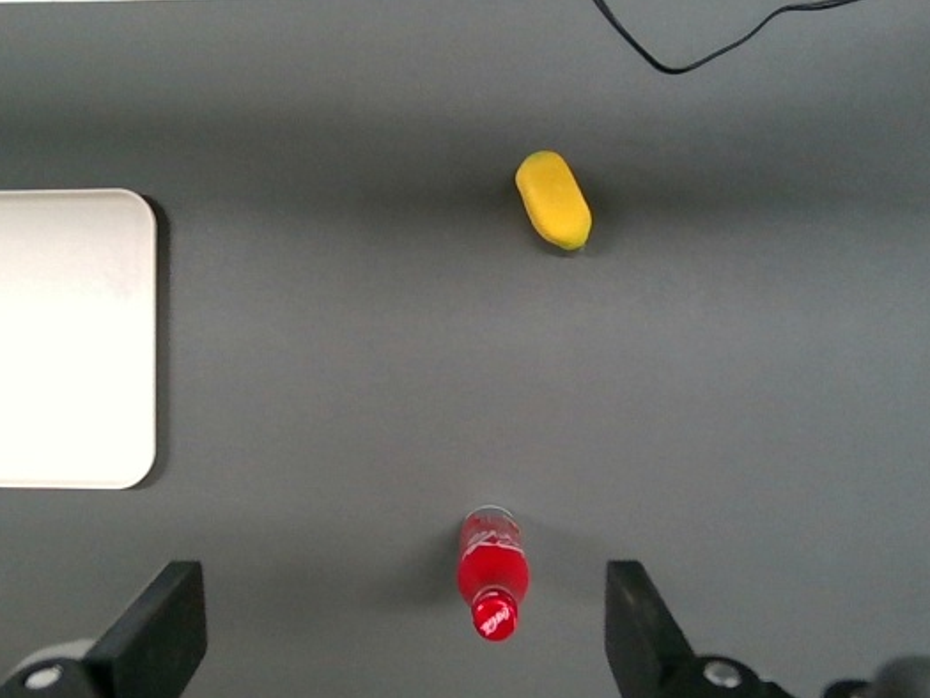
Along the gripper's pointing direction, would the bottle lie beyond a 200 millimeters advance?
Answer:
yep
Identify whether the bottle is left or right of the gripper in the image.
Answer:
right
